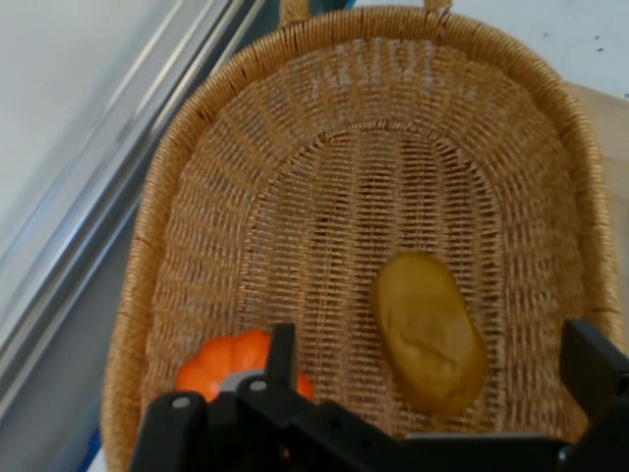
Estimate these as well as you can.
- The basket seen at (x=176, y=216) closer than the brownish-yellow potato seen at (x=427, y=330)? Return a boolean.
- False
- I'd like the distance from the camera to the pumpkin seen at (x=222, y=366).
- Around 33.6cm.
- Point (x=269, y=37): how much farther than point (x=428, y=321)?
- Roughly 7.1cm.
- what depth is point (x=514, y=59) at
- Its depth is about 35.7cm.
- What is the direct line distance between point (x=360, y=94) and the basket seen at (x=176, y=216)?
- Somewhere around 15.6cm.
